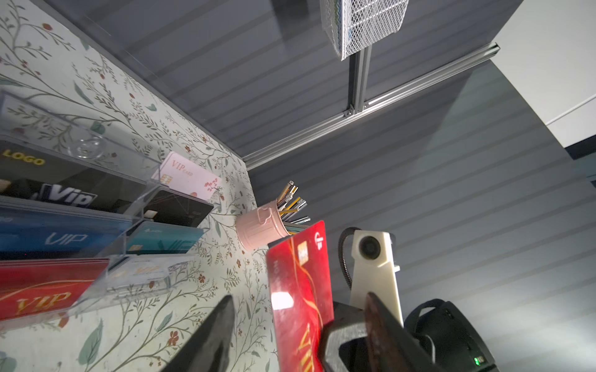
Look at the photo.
* **the surface at (465, 101) distance from lens:** 70.3 centimetres
* **distance from the surface at (465, 101) to the red card at (300, 283):** 87.6 centimetres
* **the surface at (274, 33) distance from the surface at (392, 83):** 46.6 centimetres
* **front-most of the surface at (506, 96), the red card at (300, 283):** the red card at (300, 283)
* **greater camera distance (the surface at (124, 314), the surface at (274, 33)):** the surface at (274, 33)
* **viewer distance to the surface at (392, 83):** 70.8 centimetres
* **the surface at (241, 95) depth from viewpoint:** 53.8 centimetres
